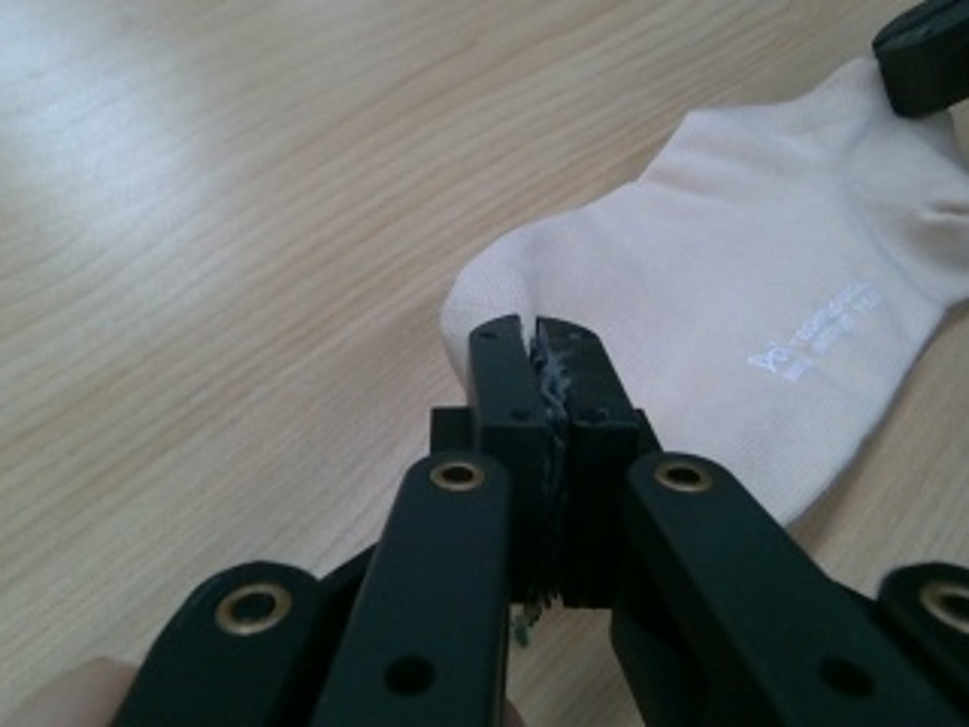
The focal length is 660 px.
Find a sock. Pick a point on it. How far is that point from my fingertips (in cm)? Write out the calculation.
Where the fingertips would meet: at (523, 401), depth ~ 11.2 cm
Sock: at (764, 271), depth ~ 17.2 cm
Forward = object depth - fingertip depth = 17.2 - 11.2 = 6.0 cm
Right of the fingertips ~ 7.0 cm
Down from the fingertips ~ -3.1 cm
Total distance = sqrt(forward**2 + right**2 + down**2) = sqrt(6.0**2 + 7.0**2 + (-3.1)**2) = 9.7 cm
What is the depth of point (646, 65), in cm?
24.8
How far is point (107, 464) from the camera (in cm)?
14.2
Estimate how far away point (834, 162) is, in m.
0.191
